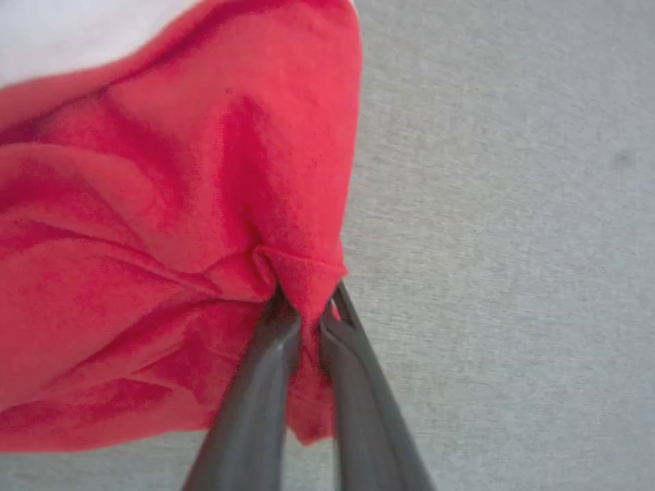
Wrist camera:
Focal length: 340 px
Quick one: how much further out is the spot at pixel 639,204 than the red garment at 84,272, in centimetres?
Answer:
11.1
Distance from the red garment at 84,272 to the spot at pixel 140,373, in centimetres?
Answer:
3.7
Quick one: depth of the spot at pixel 33,357, in centimetres?
Answer:
9.0
Estimate, in the real 3D scene, the distance from the spot at pixel 526,48 to the spot at pixel 33,357. (in centimetres)
Answer:
25.4
